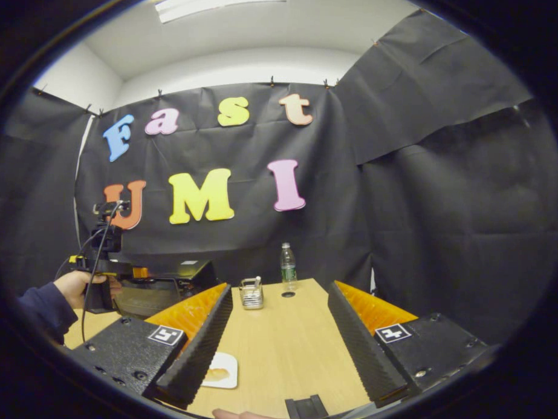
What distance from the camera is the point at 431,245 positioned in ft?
1.942

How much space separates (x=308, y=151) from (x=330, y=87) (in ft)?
2.316

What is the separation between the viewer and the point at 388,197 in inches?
33.11

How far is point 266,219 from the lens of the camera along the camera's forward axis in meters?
1.006

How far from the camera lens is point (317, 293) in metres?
0.687

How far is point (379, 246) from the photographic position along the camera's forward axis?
919 millimetres

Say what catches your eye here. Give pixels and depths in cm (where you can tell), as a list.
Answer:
- plate (220, 371)
- bench (282, 352): 34.1 cm

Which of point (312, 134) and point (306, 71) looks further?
point (306, 71)

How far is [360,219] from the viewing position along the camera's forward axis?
1010 mm

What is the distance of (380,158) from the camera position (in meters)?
0.856

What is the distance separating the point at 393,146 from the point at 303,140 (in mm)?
519

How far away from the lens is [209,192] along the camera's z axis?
1002mm

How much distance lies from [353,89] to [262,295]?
1.358 metres

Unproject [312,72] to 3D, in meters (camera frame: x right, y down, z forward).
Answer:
(0.290, -1.348, 1.246)

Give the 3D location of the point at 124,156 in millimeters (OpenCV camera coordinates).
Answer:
(-1012, -397, 914)

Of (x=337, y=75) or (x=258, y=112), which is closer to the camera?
(x=258, y=112)

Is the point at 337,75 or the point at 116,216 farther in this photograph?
the point at 337,75

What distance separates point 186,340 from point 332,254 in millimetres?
1018
